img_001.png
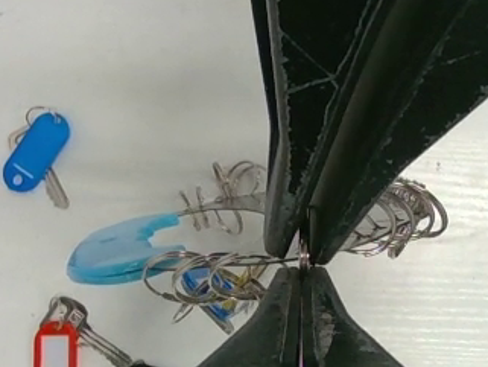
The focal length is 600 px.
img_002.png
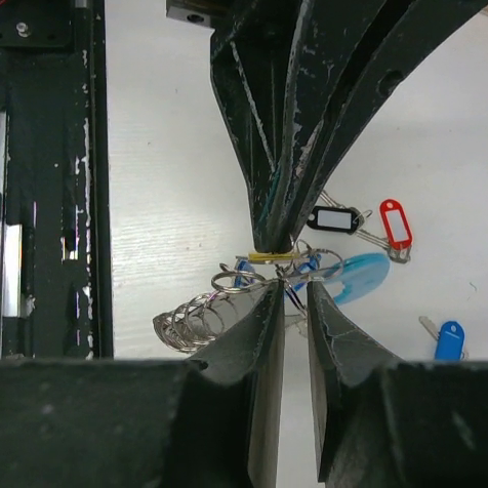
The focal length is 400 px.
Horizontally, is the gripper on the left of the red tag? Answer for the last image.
yes
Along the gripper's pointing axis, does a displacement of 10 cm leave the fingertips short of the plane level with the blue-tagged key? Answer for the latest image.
no
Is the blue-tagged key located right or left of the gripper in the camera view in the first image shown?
left
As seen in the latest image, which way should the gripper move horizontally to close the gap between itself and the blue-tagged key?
right
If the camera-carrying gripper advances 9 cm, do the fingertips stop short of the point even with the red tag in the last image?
yes
